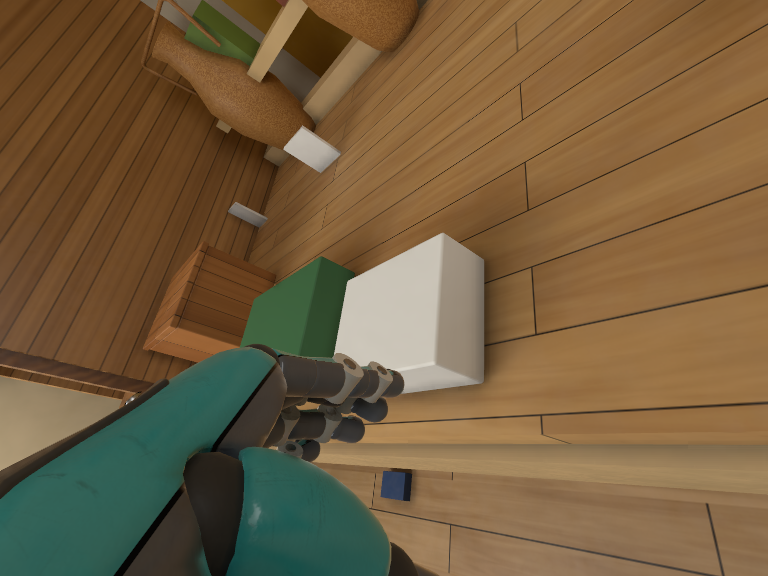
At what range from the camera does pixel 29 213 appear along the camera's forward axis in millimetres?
1187

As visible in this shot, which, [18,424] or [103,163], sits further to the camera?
[18,424]

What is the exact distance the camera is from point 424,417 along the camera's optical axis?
53.4 cm

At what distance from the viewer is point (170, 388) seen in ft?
0.213

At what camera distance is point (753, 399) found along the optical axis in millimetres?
290

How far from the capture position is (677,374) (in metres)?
0.332

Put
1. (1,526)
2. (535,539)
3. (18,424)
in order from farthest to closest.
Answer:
(18,424) → (535,539) → (1,526)

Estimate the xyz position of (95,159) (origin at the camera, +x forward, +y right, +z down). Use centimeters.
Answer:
(134.7, -99.5, -44.3)

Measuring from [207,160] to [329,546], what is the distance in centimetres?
181.5

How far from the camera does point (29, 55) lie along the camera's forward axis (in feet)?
4.286

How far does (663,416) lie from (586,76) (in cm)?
46.0

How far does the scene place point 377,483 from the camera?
5.613ft

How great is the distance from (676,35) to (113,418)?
63.9 centimetres

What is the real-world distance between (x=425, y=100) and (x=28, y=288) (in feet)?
4.048

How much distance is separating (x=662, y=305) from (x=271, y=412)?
0.402 metres

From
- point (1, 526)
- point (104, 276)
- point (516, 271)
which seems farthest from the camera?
point (104, 276)

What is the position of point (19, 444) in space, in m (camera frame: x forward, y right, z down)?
(1.637, -1.529, 0.657)

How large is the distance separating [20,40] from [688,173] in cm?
190.7

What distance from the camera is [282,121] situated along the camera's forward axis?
148.4 centimetres

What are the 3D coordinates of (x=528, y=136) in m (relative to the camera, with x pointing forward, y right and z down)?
(0.589, 0.218, -0.229)

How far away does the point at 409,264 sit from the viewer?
1.778ft

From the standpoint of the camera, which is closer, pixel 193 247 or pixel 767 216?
pixel 767 216

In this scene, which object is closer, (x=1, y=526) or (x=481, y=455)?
(x=1, y=526)
